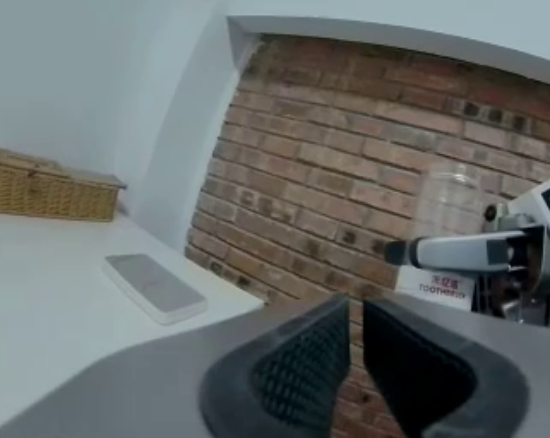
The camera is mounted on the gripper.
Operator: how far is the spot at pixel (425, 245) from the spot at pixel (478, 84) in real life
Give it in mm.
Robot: 596
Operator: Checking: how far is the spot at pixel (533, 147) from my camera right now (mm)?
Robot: 396
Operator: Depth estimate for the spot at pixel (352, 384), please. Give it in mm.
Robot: 610
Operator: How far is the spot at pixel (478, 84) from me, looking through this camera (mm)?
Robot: 453
